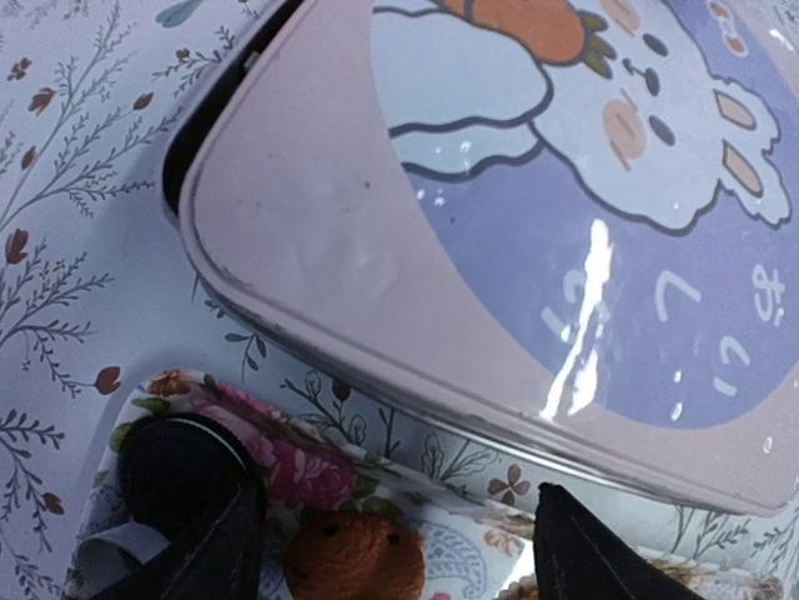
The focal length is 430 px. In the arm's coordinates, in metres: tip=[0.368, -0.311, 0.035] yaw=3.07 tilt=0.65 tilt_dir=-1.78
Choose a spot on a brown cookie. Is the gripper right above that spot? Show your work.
Brown cookie: at (347, 555)
Going straight down, the gripper lands at: (389, 486)
Error right in the image ~ -0.013 m
Error up in the image ~ -0.021 m
Image right, in the arm's axes = (cos(yaw), sin(yaw)) = (cos(3.07), sin(3.07)) = (-0.997, 0.072)
Image up, in the arm's axes = (-sin(yaw), cos(yaw)) = (-0.072, -0.997)
Move = error right * image right + error up * image up = -0.013 * (-0.997, 0.072) + (-0.021) * (-0.072, -0.997) = (0.014, 0.020) m
New position = tip + move = (0.368, -0.311) + (0.014, 0.020) = (0.382, -0.291) m
Distance to move = sqrt(0.014**2 + 0.020**2) = 0.024 m
Lined up (within 0.02 m)? 0.024 >= 0.02, so no
